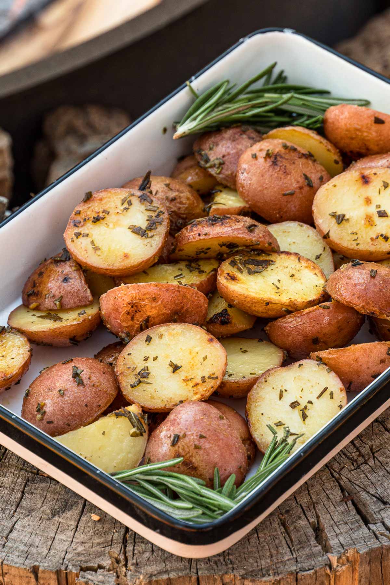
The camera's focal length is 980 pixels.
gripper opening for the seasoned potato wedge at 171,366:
0.05 metres.
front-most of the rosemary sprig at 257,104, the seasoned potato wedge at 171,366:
The seasoned potato wedge.
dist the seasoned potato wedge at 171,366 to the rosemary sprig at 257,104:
0.17 metres.
